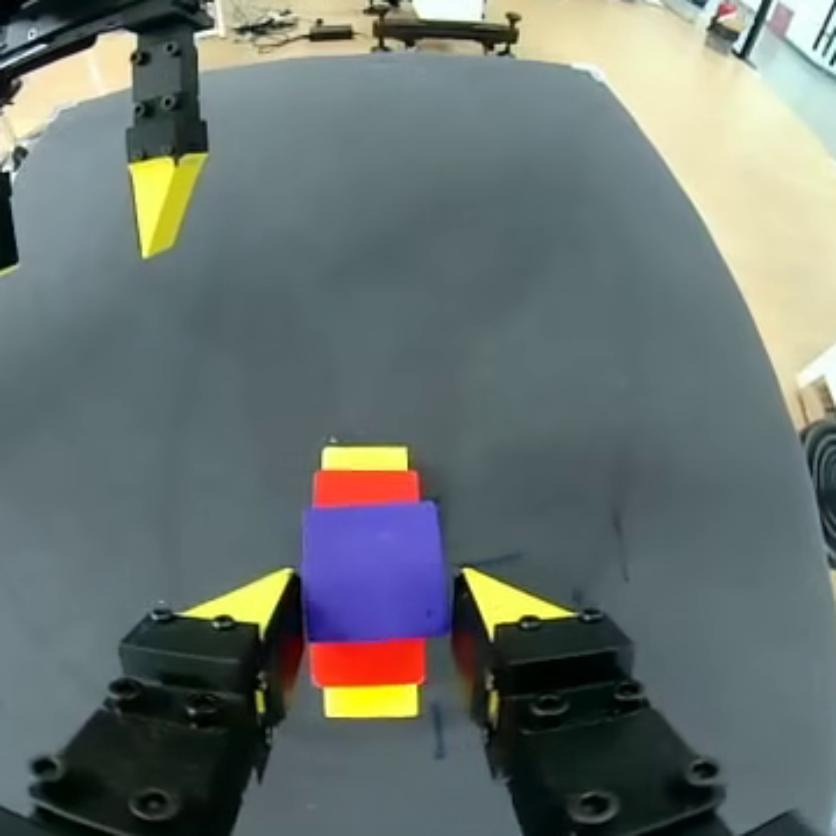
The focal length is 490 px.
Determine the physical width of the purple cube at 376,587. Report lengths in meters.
The purple cube at 376,587: about 0.029 m.
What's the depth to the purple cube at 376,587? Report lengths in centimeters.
It's about 9.2 cm away.
